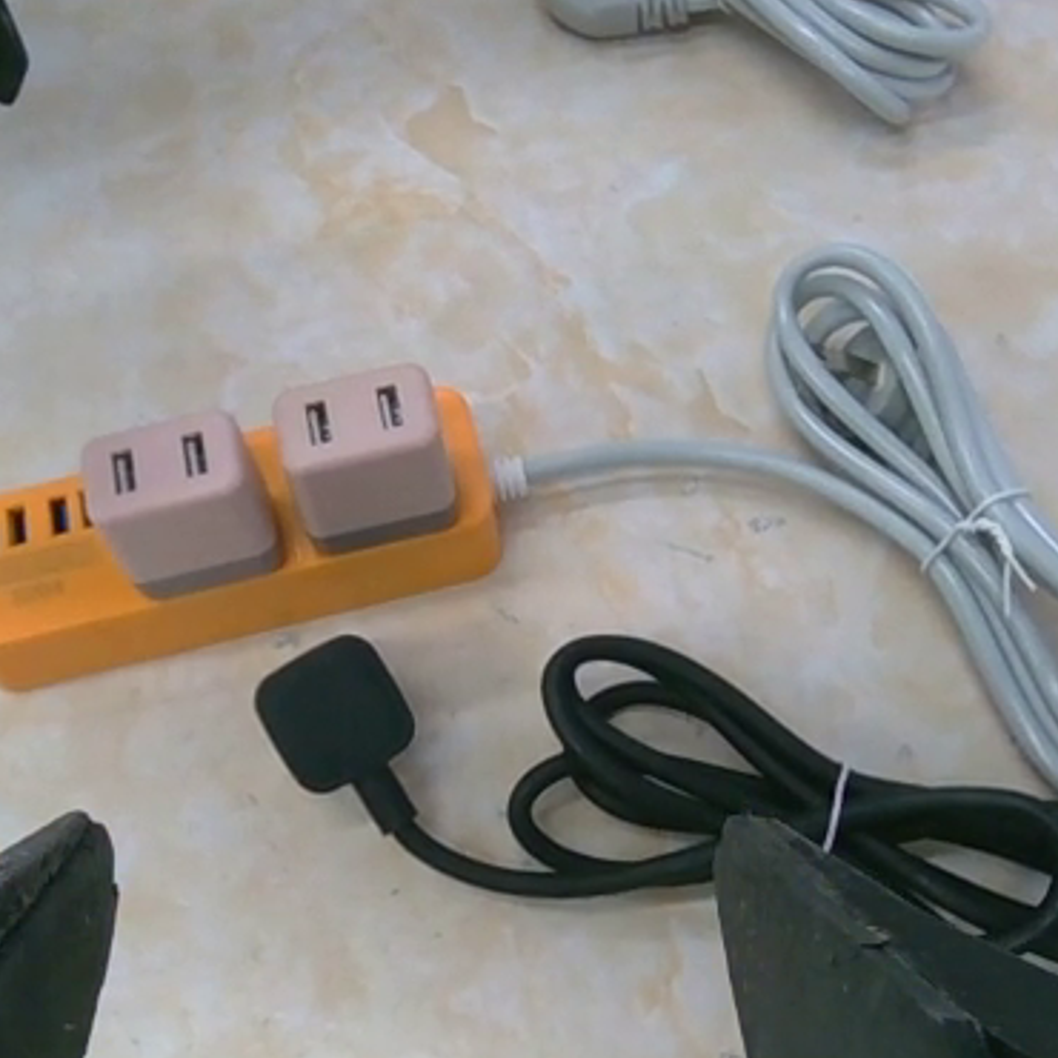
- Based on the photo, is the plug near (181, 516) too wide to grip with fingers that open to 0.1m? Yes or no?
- no
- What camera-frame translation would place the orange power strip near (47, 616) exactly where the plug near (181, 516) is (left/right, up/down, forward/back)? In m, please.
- right 0.046m, up 0.023m, back 0.040m
